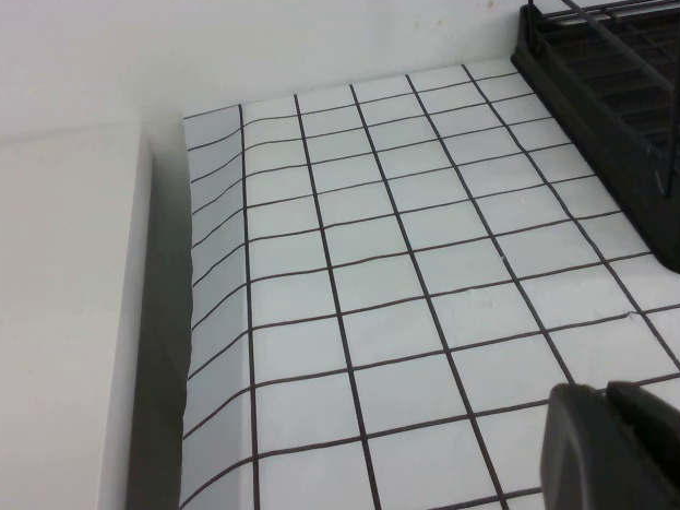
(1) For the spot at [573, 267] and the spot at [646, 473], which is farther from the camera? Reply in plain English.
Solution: The spot at [573, 267] is deeper.
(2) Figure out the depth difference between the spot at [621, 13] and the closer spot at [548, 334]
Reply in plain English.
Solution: It's 216mm farther away.
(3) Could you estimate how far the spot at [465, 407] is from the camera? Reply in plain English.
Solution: Its depth is about 293mm.
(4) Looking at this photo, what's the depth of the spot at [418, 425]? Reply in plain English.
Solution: Maybe 288mm.
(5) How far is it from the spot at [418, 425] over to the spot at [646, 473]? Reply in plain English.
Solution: The distance is about 210mm.
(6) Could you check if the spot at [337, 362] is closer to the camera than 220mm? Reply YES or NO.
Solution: NO
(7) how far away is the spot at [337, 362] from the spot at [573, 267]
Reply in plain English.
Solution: 135mm or so.
